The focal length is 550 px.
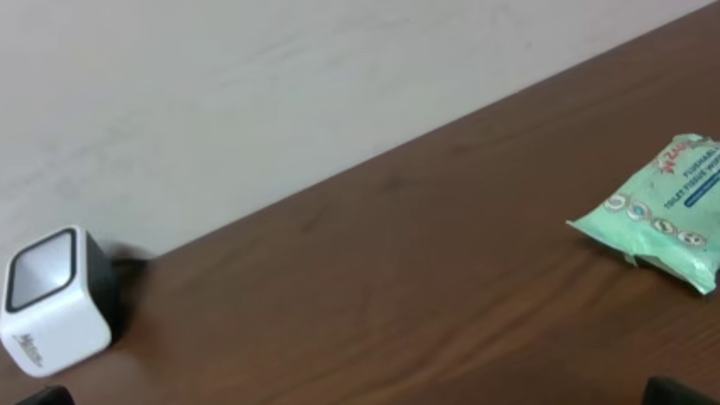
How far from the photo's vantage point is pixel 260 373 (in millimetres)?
380

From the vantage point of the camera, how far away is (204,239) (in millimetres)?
609

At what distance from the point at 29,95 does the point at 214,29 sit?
0.190 m

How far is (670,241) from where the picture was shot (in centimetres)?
30.6

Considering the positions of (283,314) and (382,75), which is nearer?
(283,314)

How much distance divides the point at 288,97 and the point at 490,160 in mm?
214

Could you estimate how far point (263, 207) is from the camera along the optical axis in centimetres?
61.7

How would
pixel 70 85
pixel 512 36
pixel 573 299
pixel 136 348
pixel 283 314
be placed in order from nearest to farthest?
pixel 573 299 < pixel 283 314 < pixel 136 348 < pixel 70 85 < pixel 512 36

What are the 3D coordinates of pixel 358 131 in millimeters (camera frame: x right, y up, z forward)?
(-2, 76, 602)

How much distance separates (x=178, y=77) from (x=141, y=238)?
0.608ft

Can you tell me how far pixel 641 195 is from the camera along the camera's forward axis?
33.3 centimetres

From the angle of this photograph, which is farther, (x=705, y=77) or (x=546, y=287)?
(x=705, y=77)

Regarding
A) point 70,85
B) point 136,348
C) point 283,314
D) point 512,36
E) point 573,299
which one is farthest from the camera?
point 512,36

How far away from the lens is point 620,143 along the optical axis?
0.460 metres

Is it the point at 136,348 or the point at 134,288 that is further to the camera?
the point at 134,288

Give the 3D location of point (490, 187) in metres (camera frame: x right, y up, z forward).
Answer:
(0.112, 0.013, 0.477)

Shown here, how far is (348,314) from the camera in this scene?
1.311 ft

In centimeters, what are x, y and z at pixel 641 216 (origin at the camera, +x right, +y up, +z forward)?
(16.4, -0.8, 32.2)

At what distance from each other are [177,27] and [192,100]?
70 millimetres

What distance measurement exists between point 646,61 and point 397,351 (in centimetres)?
41.8

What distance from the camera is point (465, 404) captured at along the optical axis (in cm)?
29.5

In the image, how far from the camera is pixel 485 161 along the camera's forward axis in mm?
518

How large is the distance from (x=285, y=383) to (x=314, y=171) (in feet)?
0.963
